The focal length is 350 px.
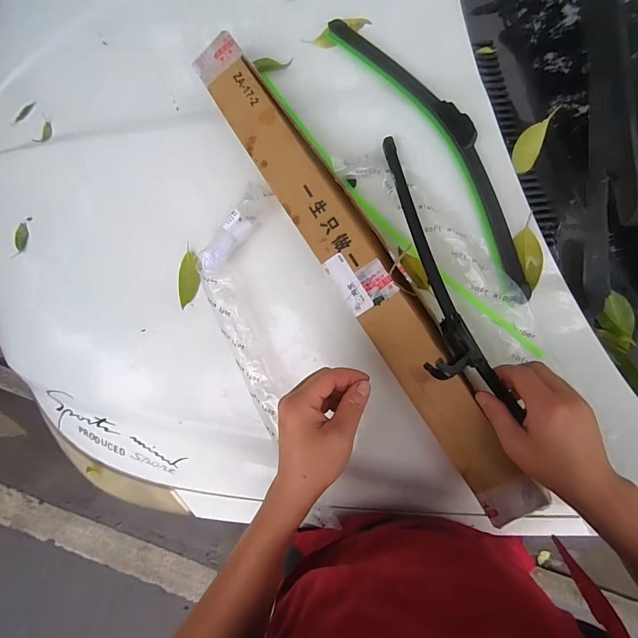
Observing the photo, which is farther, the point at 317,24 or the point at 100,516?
the point at 100,516

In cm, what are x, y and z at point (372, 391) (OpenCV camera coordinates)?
(7.2, 9.7, 47.3)

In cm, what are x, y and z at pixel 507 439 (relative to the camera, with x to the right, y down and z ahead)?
(18.1, 11.6, 33.7)

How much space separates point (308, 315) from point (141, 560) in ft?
5.287

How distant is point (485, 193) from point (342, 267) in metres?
0.197

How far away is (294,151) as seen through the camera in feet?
1.430

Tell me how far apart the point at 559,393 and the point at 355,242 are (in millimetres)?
257

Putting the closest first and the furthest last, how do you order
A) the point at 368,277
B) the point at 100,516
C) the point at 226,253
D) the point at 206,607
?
the point at 206,607
the point at 368,277
the point at 226,253
the point at 100,516

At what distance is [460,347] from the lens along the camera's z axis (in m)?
0.378

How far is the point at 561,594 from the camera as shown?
1.294m

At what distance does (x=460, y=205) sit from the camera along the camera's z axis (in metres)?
0.449

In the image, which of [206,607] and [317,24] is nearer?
[206,607]

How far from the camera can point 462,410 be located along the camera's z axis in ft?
1.254

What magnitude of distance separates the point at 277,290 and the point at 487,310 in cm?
26.3

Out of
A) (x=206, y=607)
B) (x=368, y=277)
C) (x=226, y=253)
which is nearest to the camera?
(x=206, y=607)

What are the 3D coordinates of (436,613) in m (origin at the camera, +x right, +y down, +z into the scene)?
(0.080, 0.201, 0.240)

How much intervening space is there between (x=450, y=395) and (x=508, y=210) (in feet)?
0.760

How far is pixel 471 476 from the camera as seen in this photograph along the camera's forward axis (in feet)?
1.255

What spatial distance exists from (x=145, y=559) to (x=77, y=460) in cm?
112.1

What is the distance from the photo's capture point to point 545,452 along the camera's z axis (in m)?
0.314

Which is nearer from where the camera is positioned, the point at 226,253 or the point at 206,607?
the point at 206,607

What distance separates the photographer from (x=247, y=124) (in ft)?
1.479

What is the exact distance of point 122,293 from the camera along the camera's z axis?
32.12 inches
